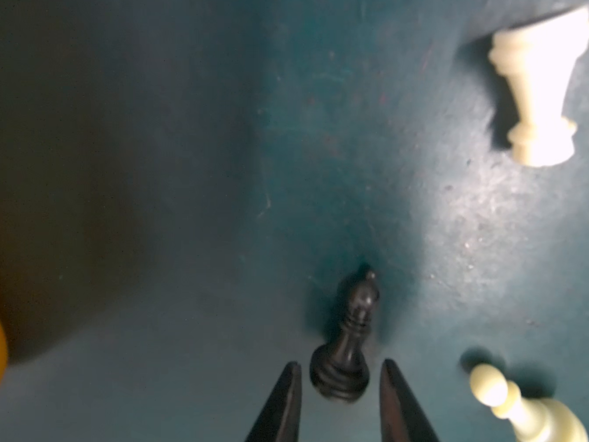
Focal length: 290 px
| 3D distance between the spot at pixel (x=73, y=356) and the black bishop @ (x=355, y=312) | 0.119 m. |
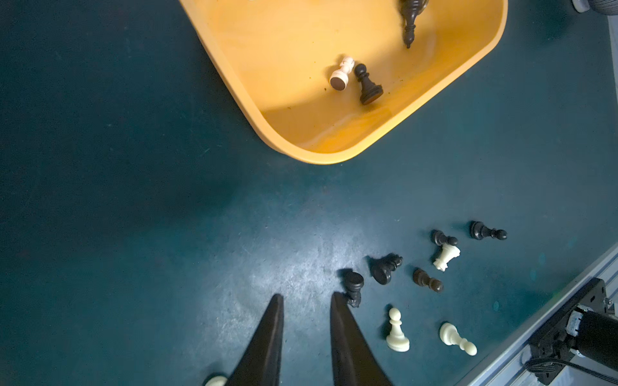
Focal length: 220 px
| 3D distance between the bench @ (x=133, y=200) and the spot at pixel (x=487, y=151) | 0.371 m. |
